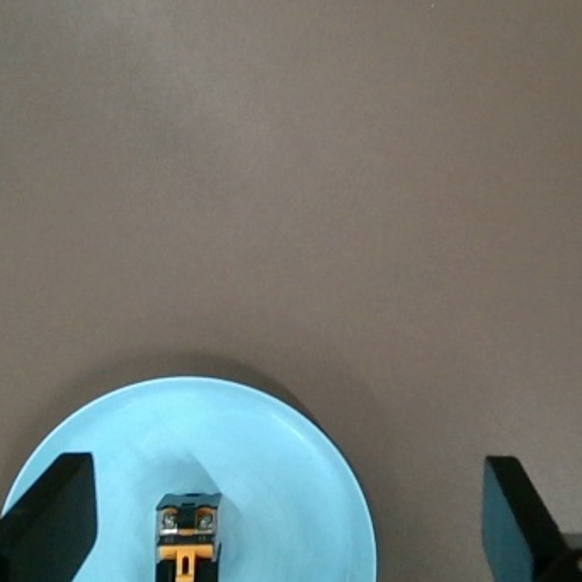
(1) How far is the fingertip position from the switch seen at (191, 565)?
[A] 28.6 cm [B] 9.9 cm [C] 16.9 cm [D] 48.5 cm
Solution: C
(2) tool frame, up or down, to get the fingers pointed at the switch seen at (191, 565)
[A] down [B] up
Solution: A
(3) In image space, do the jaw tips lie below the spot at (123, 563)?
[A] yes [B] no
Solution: B
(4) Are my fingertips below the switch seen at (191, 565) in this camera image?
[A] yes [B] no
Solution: B
